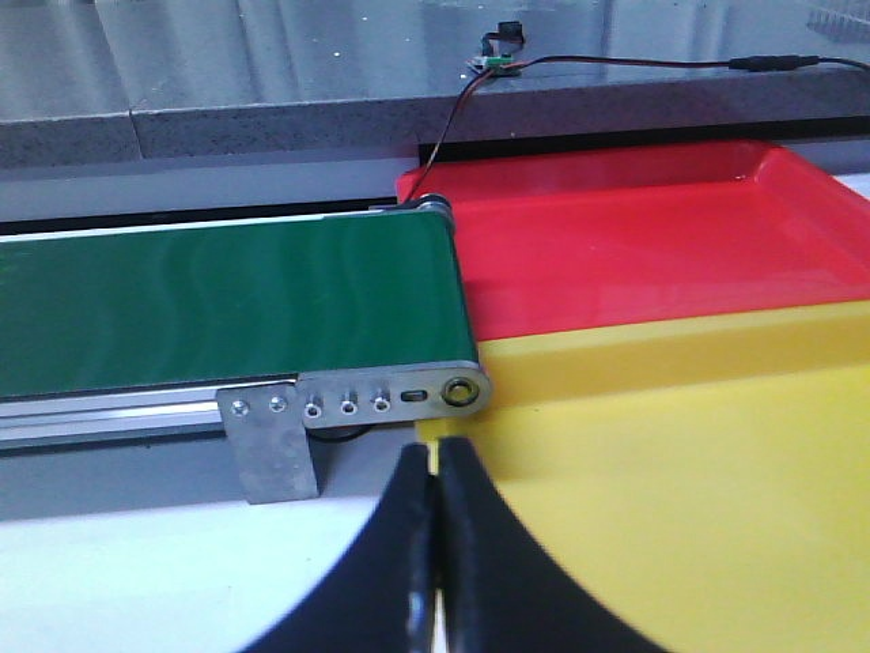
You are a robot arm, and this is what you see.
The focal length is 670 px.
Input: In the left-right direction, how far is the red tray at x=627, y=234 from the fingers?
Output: Should be 14.5 centimetres right.
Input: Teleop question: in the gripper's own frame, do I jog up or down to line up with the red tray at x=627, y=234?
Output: In the gripper's own frame, pointing straight at the red tray at x=627, y=234 requires the gripper to move down.
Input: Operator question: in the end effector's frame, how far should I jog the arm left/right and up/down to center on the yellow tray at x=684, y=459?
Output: Move the gripper 11.6 centimetres right and 10.7 centimetres down.
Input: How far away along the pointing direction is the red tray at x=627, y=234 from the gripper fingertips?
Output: 40.7 centimetres forward.
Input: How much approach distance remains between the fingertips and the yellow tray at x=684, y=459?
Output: 17.8 centimetres more.
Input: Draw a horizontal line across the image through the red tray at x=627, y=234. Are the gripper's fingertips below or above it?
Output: The gripper's fingertips appear below the red tray at x=627, y=234 in the image.
